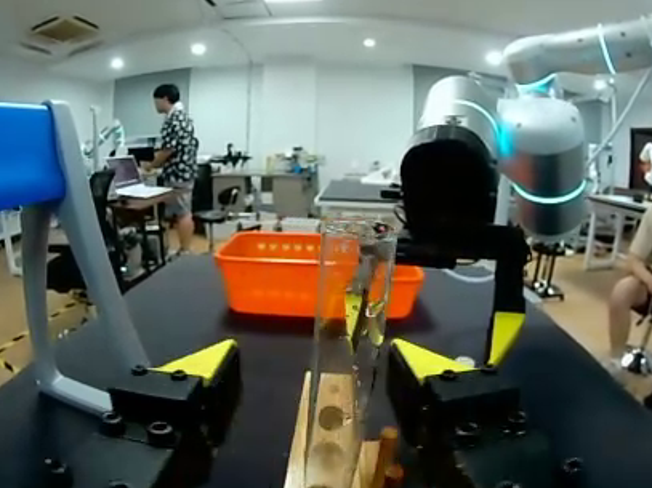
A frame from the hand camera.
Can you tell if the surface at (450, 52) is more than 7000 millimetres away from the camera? nope
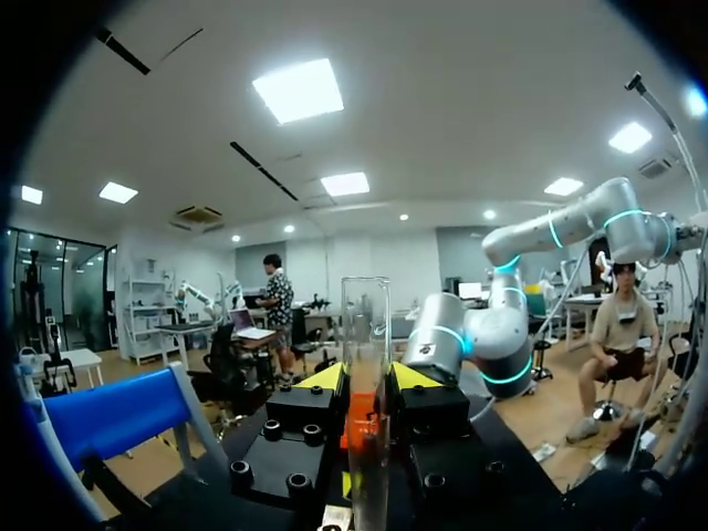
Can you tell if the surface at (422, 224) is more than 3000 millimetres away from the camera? yep
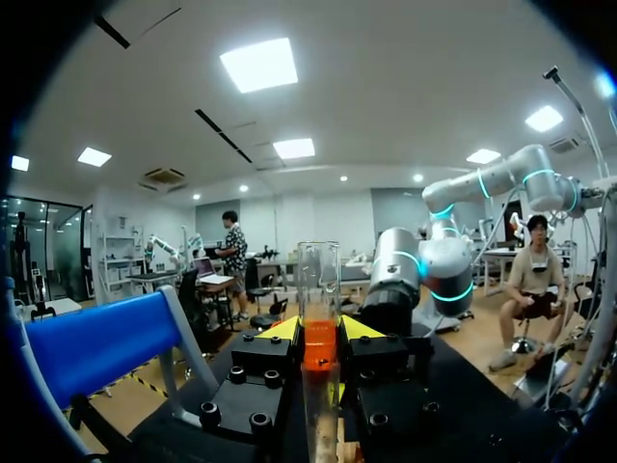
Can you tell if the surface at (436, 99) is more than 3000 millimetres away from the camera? nope
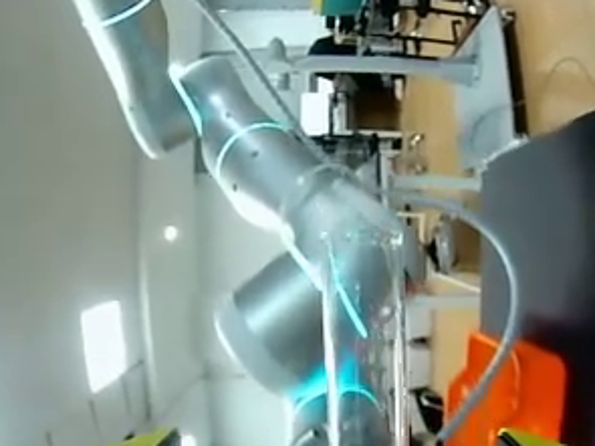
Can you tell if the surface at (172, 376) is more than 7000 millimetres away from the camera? nope
